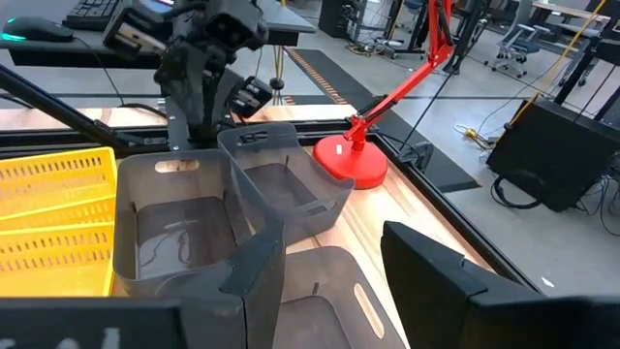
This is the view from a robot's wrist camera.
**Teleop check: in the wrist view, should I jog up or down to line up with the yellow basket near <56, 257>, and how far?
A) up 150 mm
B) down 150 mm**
B

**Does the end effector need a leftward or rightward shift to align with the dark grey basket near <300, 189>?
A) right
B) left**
B

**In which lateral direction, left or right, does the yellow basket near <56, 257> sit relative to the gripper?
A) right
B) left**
B

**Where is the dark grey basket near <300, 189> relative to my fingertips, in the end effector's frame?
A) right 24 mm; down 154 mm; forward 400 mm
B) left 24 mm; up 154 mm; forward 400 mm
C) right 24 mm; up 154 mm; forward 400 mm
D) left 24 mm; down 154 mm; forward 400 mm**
D

